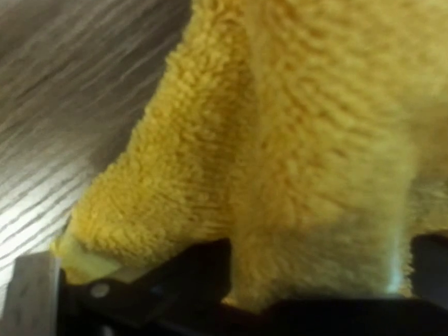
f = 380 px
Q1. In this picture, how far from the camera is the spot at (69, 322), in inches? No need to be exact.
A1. 4 in.

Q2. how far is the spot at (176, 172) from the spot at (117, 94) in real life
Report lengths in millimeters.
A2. Roughly 30 mm in a straight line.

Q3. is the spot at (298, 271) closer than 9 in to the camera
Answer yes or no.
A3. Yes

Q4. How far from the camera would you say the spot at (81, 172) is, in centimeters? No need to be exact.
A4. Around 13 cm.

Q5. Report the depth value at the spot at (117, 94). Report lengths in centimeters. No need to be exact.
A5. That's 11 cm.

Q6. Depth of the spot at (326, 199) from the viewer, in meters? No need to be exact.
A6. Approximately 0.09 m.

